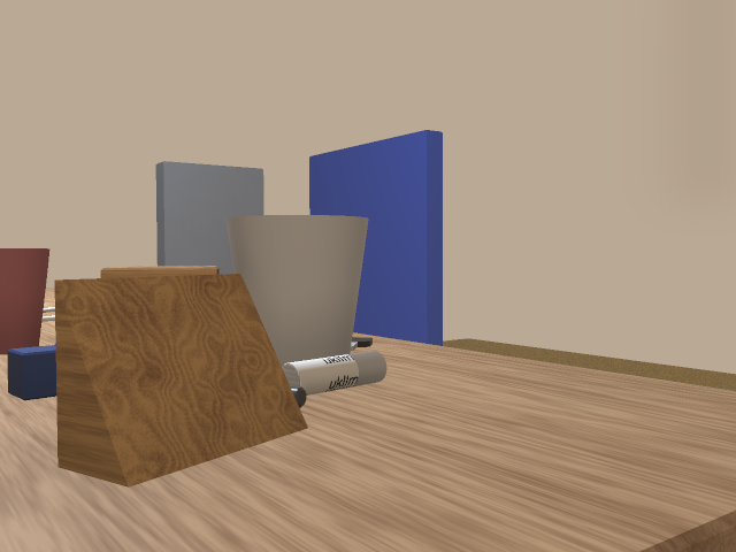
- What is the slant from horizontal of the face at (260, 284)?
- approximately 82°
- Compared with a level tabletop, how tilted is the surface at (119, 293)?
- approximately 59°
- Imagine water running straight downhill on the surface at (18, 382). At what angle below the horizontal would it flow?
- approximately 90°
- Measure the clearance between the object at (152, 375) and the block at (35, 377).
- approximately 8.9 cm
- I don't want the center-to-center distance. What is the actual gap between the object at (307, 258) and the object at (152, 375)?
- approximately 8.0 cm
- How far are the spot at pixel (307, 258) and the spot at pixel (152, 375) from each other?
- approximately 14.1 cm
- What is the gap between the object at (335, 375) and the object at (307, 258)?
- approximately 2.7 cm
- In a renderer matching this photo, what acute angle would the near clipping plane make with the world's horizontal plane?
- approximately 88°
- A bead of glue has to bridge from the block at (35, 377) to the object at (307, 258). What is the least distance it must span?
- approximately 8.4 cm
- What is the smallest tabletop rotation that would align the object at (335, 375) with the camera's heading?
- approximately 45°
